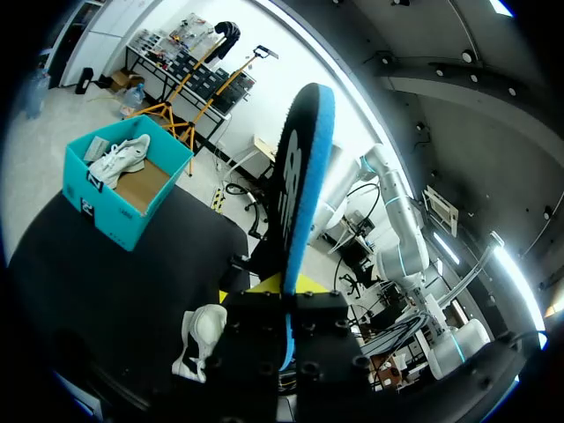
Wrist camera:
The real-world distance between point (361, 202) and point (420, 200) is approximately 199 cm.
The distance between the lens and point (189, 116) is 266 cm.
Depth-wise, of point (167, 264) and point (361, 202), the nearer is point (167, 264).
